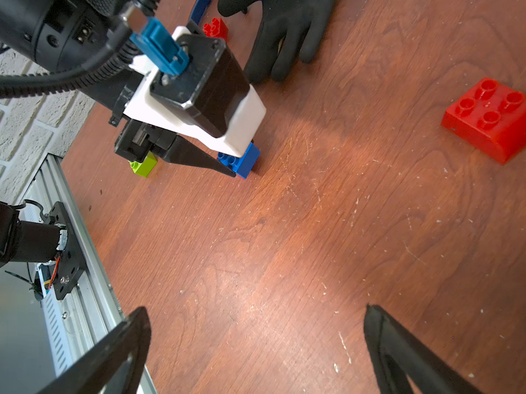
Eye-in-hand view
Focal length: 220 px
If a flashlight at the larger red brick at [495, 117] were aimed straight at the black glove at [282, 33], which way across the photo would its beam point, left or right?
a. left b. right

a

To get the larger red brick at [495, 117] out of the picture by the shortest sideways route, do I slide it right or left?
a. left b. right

b

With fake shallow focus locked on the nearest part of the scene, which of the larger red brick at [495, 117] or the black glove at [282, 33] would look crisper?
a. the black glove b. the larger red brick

b

